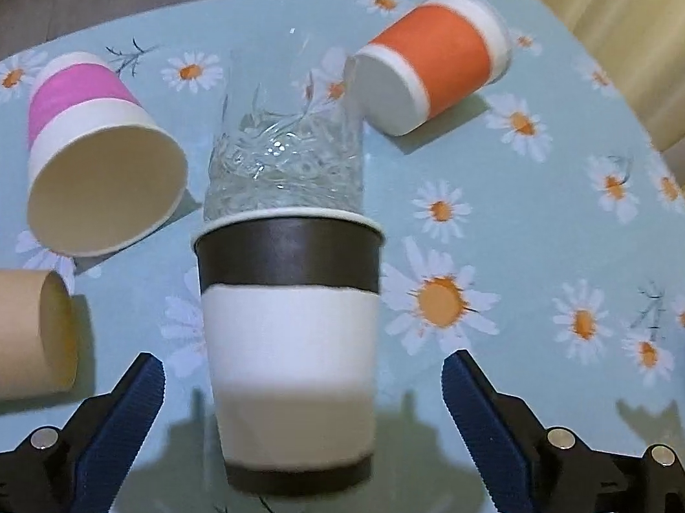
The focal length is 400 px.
the black-banded white cup at (289,278) span across: 2.2 inches.
